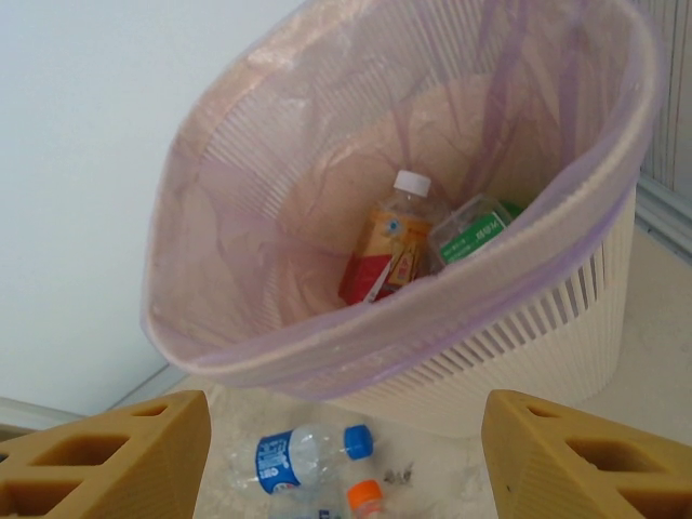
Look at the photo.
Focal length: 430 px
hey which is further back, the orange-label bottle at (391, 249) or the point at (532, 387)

orange-label bottle at (391, 249)

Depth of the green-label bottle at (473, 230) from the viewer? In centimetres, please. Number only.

33.9

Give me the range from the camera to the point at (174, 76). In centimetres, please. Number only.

44.9

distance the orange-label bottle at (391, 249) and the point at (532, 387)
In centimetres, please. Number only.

14.7

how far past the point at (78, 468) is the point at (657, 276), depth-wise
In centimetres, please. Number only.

31.0

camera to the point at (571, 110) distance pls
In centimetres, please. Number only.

23.2

